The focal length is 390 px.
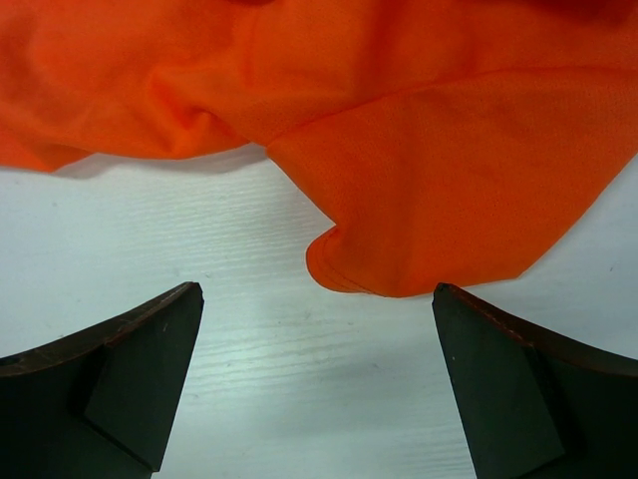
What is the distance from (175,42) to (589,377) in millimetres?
194

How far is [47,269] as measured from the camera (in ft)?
0.70

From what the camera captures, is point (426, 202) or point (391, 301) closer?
point (426, 202)

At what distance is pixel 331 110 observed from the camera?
153 mm

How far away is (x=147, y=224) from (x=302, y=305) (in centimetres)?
9.0

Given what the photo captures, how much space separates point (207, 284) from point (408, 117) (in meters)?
0.12

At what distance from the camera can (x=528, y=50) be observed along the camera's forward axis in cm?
15.8

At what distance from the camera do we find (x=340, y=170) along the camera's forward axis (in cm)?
14.7

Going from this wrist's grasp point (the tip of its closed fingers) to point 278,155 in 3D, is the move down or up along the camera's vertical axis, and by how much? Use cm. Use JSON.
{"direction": "up", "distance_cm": 5.3}

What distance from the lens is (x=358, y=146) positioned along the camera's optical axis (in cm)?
14.9

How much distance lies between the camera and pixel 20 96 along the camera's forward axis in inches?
7.01

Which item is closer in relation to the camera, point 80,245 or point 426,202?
point 426,202

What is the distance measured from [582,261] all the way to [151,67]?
0.708 ft

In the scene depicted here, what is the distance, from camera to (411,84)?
0.16 m

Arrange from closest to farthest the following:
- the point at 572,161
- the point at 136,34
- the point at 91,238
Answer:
the point at 572,161, the point at 136,34, the point at 91,238

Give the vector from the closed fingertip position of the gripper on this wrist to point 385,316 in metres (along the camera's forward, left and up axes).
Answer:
(0.040, -0.033, -0.017)

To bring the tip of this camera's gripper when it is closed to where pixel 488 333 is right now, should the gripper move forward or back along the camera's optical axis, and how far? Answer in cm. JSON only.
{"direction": "back", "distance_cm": 5.0}

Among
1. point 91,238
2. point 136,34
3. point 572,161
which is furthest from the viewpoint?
point 91,238

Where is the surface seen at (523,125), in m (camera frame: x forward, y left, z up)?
(0.154, -0.082, 0.044)

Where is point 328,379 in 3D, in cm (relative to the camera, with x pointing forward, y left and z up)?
(19.6, -0.7, -7.1)

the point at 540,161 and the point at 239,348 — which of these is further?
the point at 239,348

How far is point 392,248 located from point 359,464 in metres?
0.12

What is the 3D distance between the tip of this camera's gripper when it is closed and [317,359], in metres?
0.06

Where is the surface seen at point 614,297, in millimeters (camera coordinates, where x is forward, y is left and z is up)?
(172, -133, -27)

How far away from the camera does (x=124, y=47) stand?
0.18 m

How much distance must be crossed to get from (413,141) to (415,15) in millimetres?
57

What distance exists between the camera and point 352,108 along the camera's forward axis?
0.15 metres
